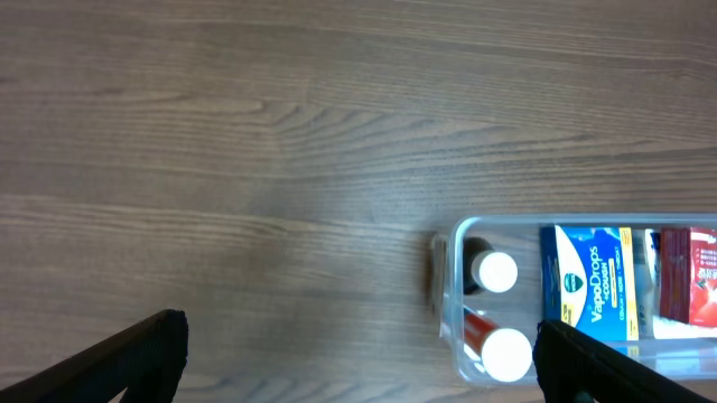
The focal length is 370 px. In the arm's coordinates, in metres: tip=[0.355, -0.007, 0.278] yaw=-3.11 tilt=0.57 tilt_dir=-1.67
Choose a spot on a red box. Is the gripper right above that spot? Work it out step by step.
Red box: pixel (688, 244)
Going straight down, the gripper lands at: (335, 265)
Offset right in the image ≈ 0.314 m
Offset up in the image ≈ 0.024 m
Image right, in the arm's axes = (cos(yaw), sin(yaw)) = (cos(-3.11), sin(-3.11)) = (-1.000, -0.032)
Image up, in the arm's axes = (-sin(yaw), cos(yaw)) = (0.032, -1.000)
Move = offset right · image right + offset up · image up = 0.314 · (-1.000, -0.032) + 0.024 · (0.032, -1.000) = (-0.313, -0.034) m
Goal = tip + move = (0.355, -0.007) + (-0.313, -0.034) = (0.042, -0.041) m
Distance to move = √((-0.313)² + (-0.034)²) = 0.315 m
Lined up (within 0.02 m)? 0.315 ≥ 0.02, so no
